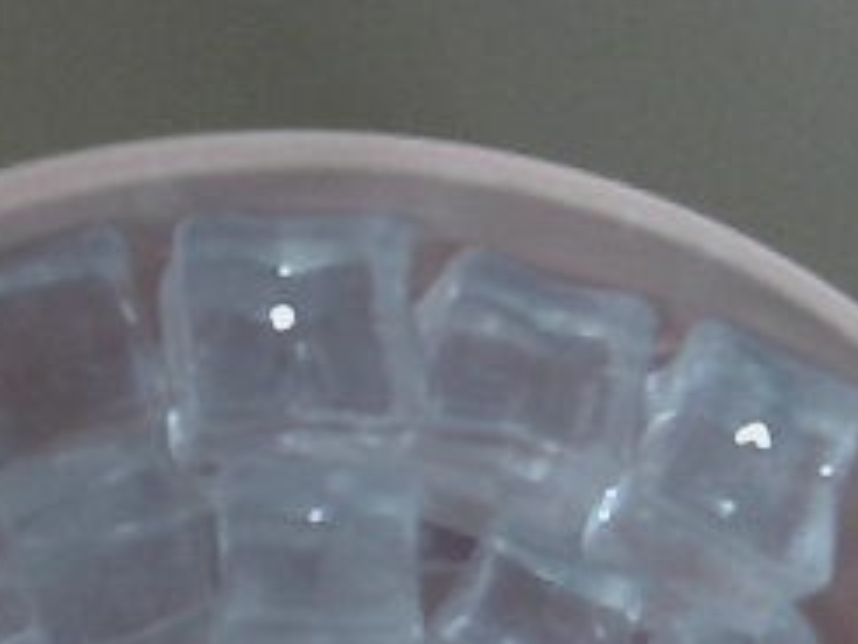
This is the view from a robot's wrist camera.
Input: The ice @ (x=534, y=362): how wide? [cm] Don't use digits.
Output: two centimetres
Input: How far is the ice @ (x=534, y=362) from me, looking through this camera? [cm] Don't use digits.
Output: seventeen centimetres
